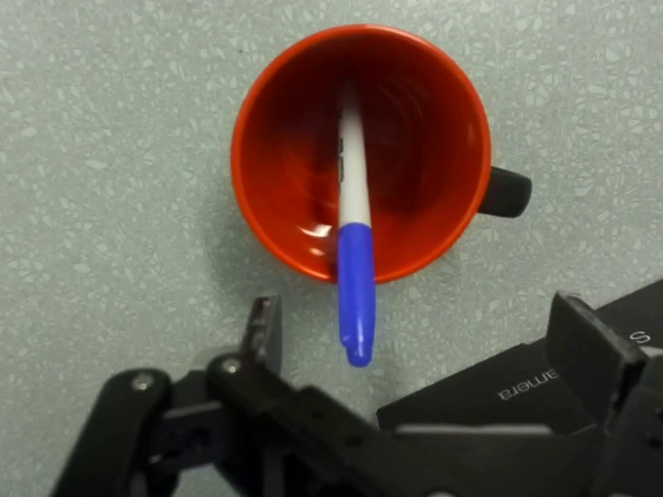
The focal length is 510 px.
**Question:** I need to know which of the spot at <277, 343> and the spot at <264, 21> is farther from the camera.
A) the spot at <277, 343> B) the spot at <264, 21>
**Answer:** B) the spot at <264, 21>

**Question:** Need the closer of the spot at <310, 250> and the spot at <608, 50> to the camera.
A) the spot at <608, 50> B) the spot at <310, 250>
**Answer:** B) the spot at <310, 250>

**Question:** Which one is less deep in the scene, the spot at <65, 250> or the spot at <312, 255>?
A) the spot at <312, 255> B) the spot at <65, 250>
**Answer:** A) the spot at <312, 255>

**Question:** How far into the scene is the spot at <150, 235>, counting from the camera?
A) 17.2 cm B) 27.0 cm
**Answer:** B) 27.0 cm

